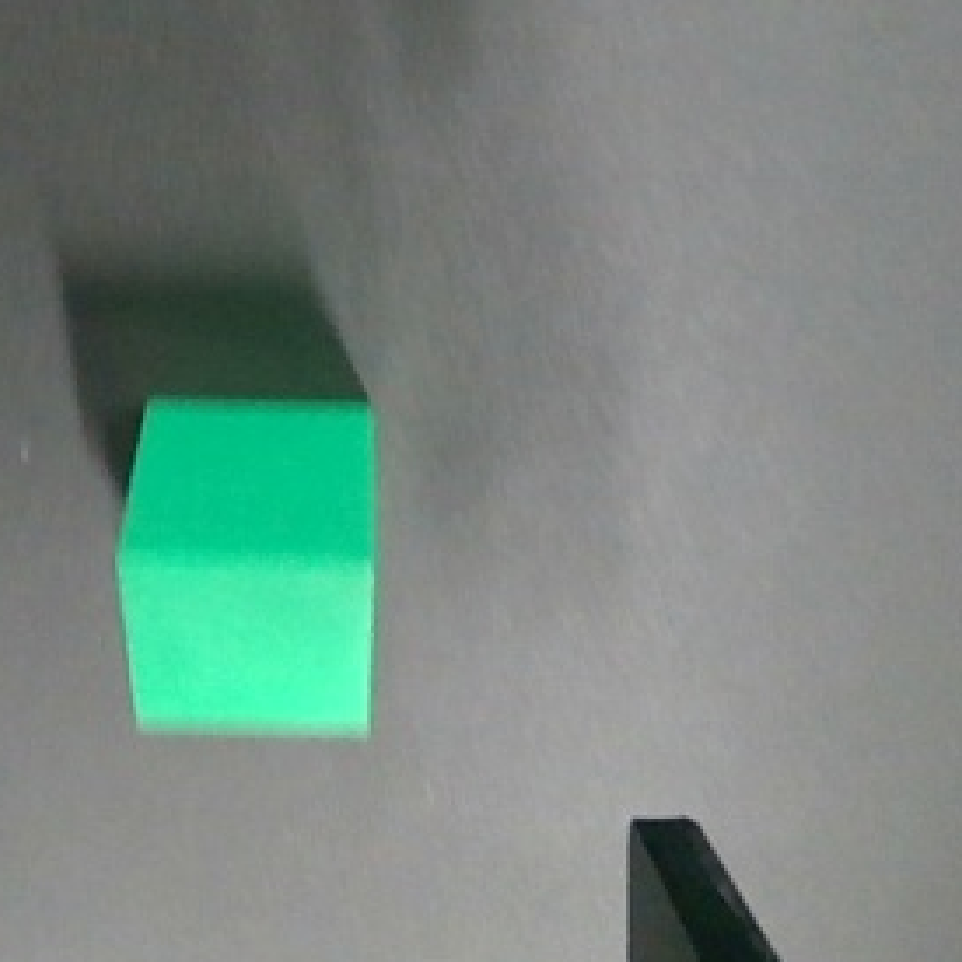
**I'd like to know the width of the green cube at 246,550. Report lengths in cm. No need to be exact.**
3 cm

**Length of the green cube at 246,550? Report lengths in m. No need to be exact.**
0.05 m

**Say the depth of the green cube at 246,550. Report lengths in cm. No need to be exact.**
18 cm

